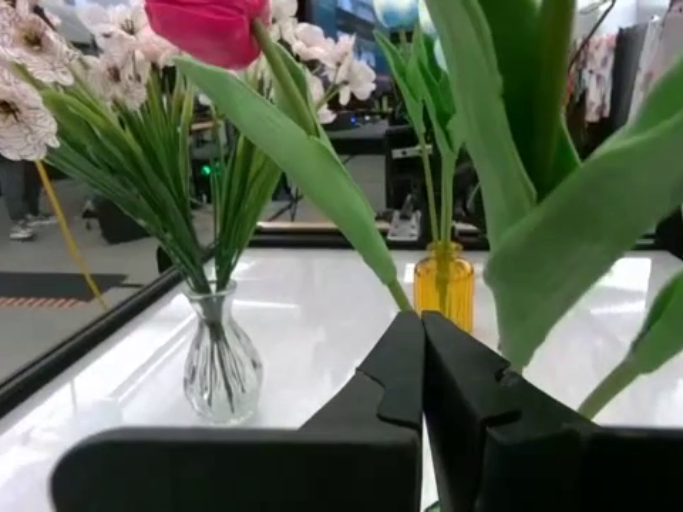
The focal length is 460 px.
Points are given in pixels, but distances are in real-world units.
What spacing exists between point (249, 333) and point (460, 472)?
45.9 centimetres

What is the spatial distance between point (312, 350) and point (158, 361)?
0.151 meters

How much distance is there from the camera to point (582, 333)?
1.513ft

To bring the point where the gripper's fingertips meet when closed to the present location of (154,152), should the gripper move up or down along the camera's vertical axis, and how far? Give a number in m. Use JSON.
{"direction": "up", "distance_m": 0.081}

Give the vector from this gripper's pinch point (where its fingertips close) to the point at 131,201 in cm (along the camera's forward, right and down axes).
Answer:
(16.1, -13.6, -5.1)

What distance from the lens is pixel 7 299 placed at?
2.850 m

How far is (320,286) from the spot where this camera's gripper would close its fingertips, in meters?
0.517

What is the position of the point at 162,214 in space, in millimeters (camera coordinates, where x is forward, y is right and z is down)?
(294, -110, -26)

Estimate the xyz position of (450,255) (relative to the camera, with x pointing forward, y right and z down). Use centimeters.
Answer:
(45.5, 11.0, -0.1)

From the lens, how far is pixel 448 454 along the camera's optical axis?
7.6cm

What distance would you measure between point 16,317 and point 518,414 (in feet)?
10.175

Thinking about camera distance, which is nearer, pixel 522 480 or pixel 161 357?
pixel 522 480

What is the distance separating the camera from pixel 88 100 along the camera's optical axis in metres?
0.230

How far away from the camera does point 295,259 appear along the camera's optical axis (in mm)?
727

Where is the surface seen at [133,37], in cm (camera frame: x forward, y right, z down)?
(25.9, -11.3, -11.9)

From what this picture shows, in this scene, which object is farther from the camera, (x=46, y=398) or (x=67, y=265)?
(x=67, y=265)

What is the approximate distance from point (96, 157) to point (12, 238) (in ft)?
14.951

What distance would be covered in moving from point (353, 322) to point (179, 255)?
249 mm

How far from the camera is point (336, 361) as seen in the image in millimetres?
446

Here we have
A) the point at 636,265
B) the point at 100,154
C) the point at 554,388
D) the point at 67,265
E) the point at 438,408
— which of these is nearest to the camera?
the point at 438,408

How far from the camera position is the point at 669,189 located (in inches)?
2.83

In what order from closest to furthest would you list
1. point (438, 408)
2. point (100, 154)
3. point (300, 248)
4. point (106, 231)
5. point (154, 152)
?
point (438, 408), point (100, 154), point (154, 152), point (300, 248), point (106, 231)

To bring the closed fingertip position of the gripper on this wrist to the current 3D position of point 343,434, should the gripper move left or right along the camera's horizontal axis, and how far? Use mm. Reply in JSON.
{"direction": "left", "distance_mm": 19}

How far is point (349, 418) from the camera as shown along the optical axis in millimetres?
60

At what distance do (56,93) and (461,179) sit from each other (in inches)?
24.42

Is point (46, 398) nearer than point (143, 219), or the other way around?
point (143, 219)

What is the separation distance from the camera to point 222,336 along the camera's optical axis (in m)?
0.355
